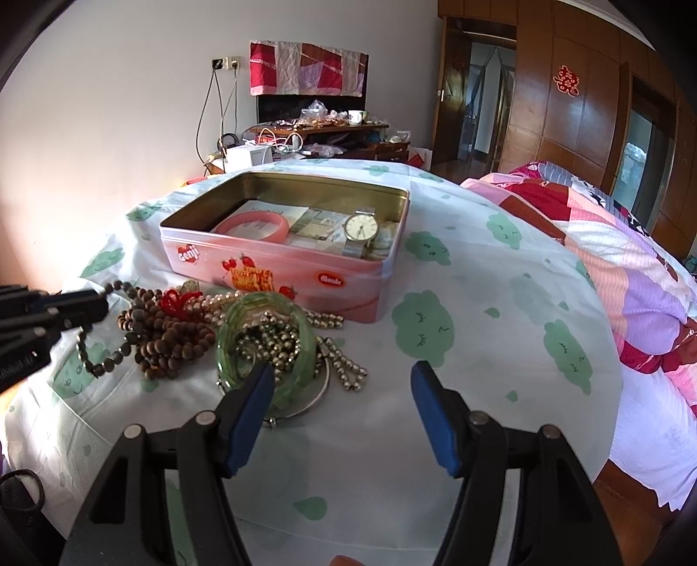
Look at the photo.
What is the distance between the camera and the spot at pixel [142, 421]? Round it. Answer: 10 centimeters
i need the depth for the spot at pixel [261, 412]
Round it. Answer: 9 centimeters
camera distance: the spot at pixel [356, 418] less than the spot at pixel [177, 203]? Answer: Yes
